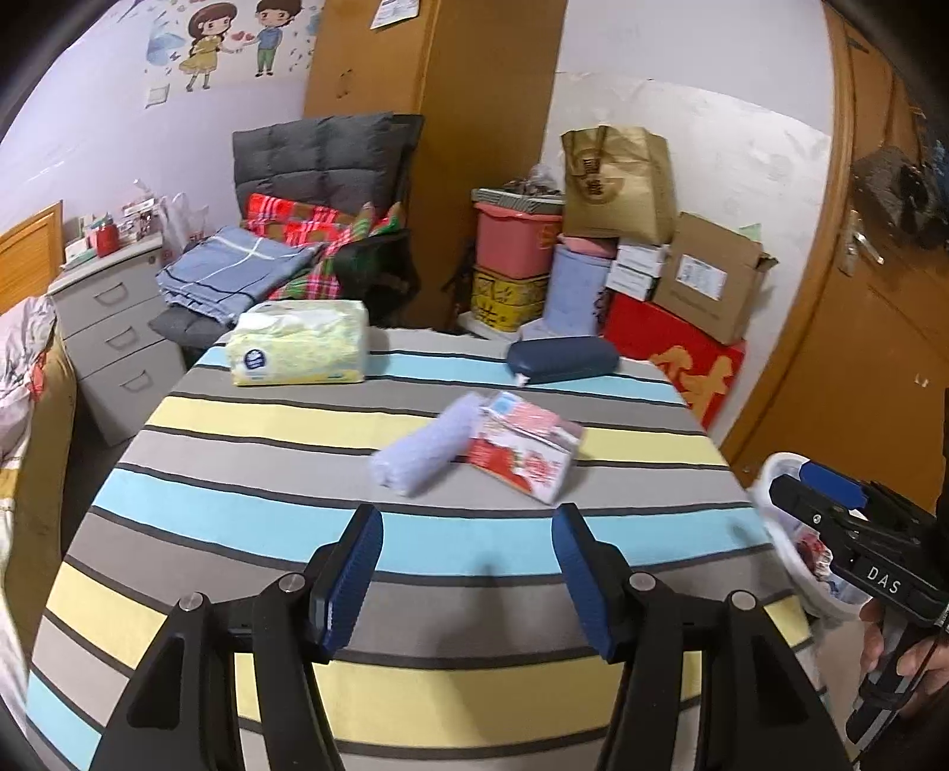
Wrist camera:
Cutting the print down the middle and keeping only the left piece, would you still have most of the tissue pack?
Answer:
Yes.
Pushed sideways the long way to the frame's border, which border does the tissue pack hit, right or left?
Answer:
Right.
